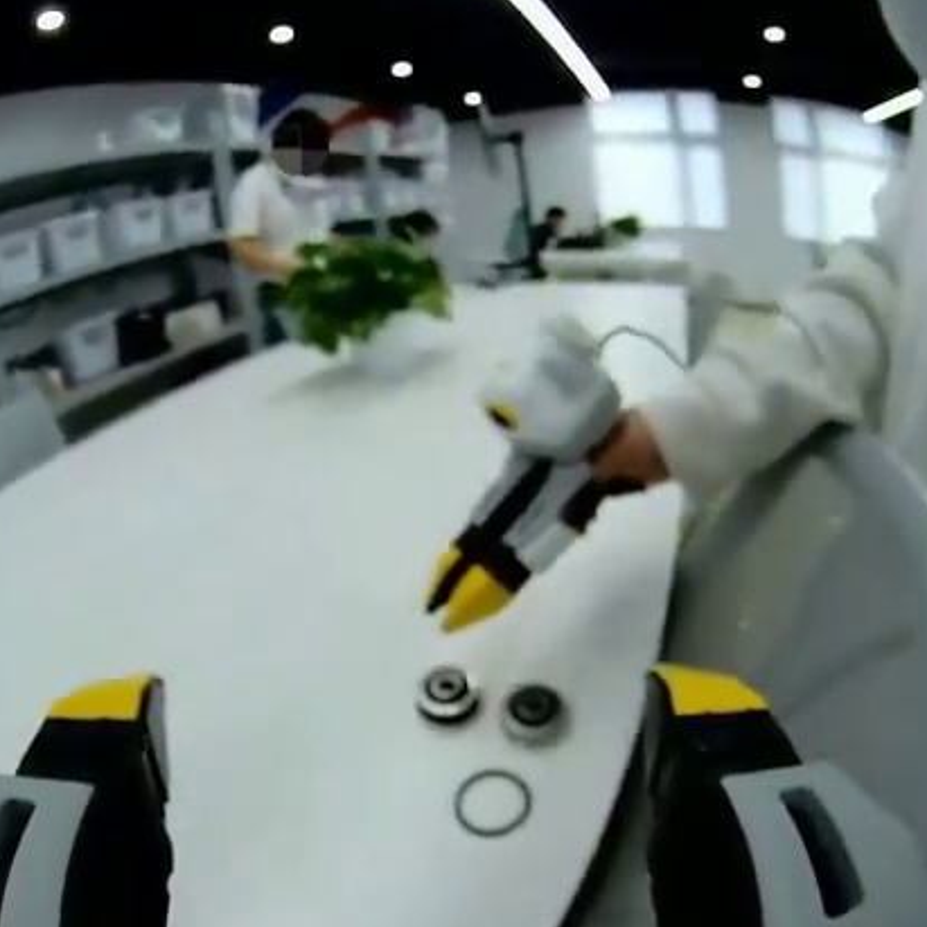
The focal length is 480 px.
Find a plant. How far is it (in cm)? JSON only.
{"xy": [348, 287], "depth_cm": 86.5}
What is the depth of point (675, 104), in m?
3.225
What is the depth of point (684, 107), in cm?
317.9
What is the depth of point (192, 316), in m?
2.430
